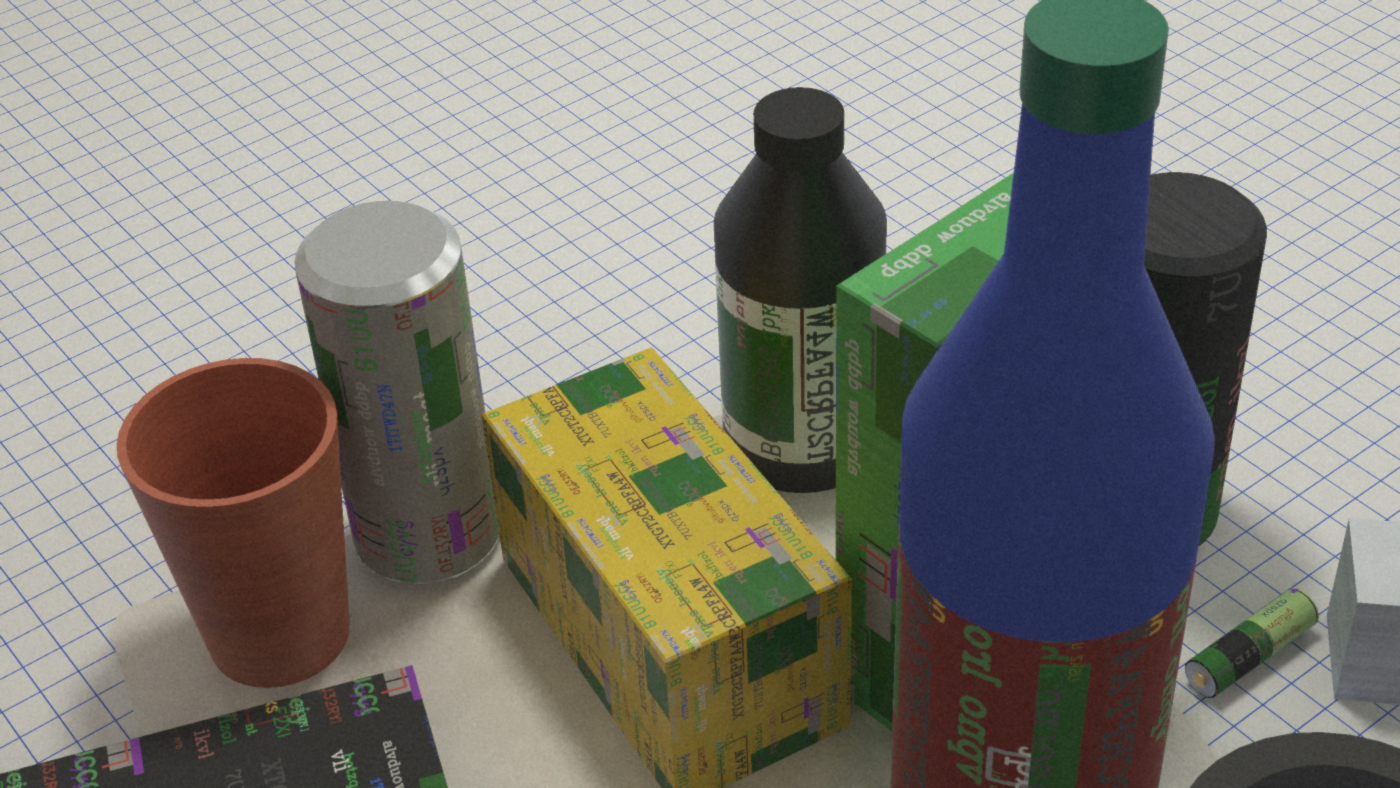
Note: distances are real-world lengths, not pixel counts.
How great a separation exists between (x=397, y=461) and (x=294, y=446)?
0.036 meters

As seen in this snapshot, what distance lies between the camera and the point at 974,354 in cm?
49.5

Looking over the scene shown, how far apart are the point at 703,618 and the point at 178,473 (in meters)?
0.190

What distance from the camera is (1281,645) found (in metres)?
0.702

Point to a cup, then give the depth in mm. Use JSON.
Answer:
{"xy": [256, 543], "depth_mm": 659}

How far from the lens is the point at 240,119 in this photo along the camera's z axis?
3.186ft

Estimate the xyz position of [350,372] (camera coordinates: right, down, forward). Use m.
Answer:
(-0.112, -0.007, 0.679)

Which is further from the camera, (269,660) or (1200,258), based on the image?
(269,660)

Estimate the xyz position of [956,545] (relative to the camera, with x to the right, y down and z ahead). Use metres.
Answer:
(0.062, 0.036, 0.511)

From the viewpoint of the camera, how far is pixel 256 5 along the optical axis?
3.429 feet

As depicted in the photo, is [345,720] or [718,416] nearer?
[345,720]

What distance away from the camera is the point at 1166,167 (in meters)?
0.915

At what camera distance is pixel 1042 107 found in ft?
1.470

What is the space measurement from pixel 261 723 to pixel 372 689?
3.7 centimetres

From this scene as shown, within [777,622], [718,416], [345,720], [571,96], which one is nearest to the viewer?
[777,622]

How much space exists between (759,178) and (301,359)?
0.232 meters

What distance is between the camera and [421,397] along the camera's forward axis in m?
0.687

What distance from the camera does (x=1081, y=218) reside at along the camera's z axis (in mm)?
461
